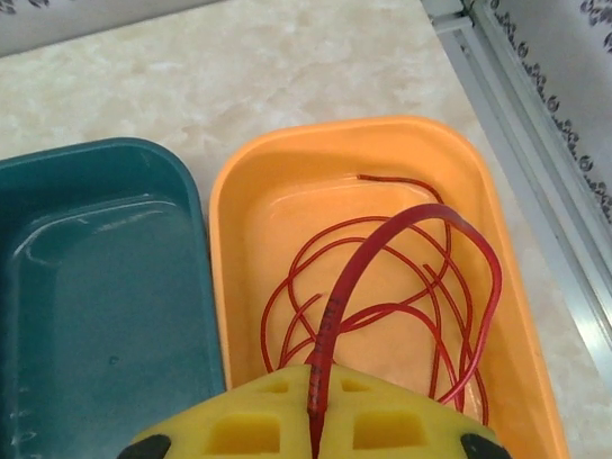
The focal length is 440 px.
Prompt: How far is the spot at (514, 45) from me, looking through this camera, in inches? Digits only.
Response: 15.8

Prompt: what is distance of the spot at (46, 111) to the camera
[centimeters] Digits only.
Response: 34.4

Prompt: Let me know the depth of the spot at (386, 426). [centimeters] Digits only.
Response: 7.2

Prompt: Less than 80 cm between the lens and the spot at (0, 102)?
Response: Yes

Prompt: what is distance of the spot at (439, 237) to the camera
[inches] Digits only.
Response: 11.9

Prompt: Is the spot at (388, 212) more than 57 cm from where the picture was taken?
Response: No

